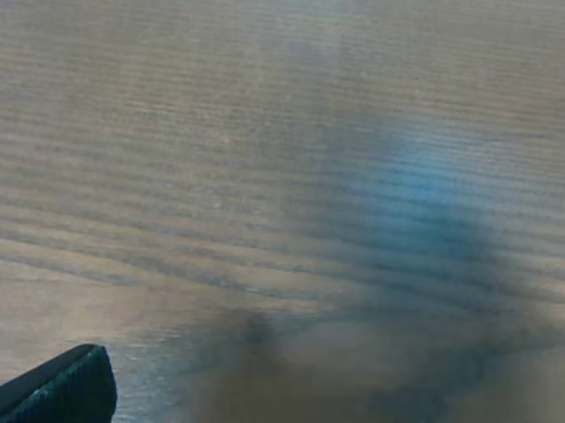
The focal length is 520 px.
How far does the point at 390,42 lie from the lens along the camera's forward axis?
24.6cm

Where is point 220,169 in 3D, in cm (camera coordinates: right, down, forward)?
(-2.4, -1.7, 21.5)

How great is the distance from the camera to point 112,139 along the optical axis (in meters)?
0.22

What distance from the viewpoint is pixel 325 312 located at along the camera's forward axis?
0.19 metres

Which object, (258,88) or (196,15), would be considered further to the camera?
(196,15)

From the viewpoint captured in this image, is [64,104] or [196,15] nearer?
[64,104]

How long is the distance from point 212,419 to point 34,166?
4.82 inches

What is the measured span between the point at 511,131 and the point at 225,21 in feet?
0.48

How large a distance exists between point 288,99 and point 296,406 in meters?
0.13

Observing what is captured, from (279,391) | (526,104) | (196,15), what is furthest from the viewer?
(196,15)

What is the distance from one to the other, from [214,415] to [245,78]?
0.464 feet

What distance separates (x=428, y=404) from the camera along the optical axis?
6.75 inches

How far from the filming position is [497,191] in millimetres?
207

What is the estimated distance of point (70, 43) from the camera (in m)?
0.25

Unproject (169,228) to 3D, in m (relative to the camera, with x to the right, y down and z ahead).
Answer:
(-0.042, 0.006, 0.203)

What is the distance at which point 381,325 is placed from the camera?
7.24 inches

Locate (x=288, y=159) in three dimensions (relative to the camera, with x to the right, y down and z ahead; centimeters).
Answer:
(0.3, -2.2, 21.6)

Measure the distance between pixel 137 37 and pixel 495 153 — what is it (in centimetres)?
17.3

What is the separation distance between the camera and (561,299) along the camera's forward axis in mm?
186

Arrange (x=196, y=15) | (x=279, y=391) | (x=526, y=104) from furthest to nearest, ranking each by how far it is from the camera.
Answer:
(x=196, y=15)
(x=526, y=104)
(x=279, y=391)

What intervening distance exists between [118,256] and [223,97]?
82 millimetres

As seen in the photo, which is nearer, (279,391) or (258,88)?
(279,391)

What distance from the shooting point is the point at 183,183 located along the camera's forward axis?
0.21m
